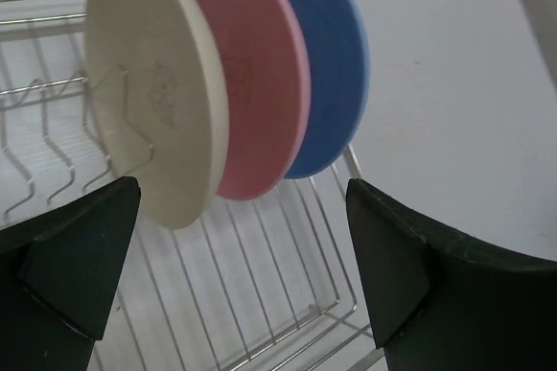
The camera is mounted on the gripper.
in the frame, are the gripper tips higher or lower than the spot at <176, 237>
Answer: higher
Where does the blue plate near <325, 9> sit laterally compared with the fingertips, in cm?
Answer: 6 to the right
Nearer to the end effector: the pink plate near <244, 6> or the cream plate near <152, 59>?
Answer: cream plate
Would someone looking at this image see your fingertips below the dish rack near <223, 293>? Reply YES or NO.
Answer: NO
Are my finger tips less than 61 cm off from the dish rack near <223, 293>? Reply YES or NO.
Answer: YES
